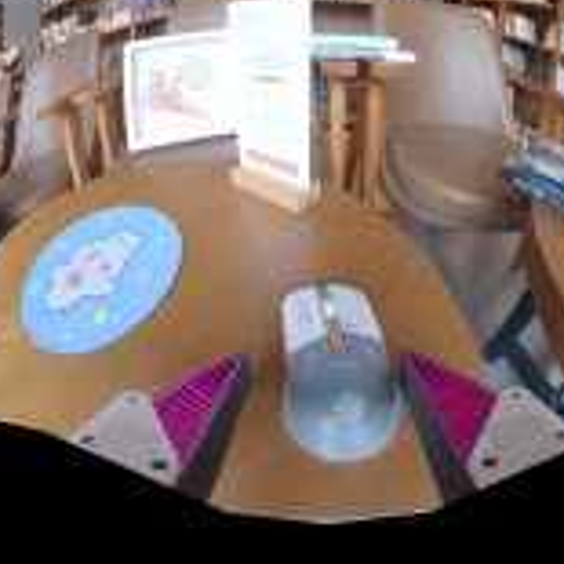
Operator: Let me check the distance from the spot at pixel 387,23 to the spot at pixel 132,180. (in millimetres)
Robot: Approx. 802 mm
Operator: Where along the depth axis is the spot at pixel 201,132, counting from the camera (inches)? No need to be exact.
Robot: Approx. 27 in
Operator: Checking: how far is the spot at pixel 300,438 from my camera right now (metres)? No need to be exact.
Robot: Approx. 0.17 m
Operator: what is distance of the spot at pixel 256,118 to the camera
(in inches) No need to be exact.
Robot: Approx. 12 in
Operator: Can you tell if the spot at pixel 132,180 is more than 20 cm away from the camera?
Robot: Yes
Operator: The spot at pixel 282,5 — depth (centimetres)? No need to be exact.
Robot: Approx. 20 cm
